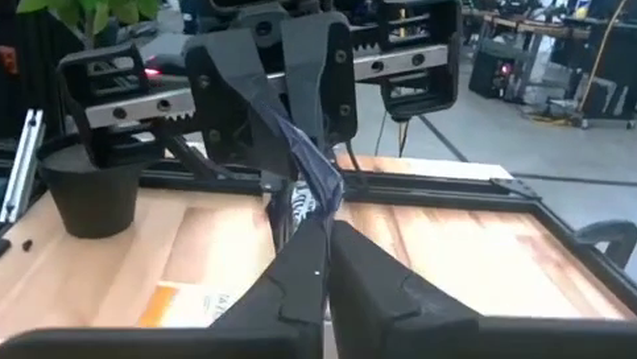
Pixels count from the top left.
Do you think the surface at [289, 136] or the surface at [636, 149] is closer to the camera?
the surface at [289, 136]

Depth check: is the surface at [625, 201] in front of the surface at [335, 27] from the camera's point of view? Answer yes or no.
no

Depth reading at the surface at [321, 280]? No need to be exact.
3 inches

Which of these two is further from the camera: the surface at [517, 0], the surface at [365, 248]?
the surface at [517, 0]

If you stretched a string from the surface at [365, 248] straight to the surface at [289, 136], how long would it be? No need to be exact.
2 inches

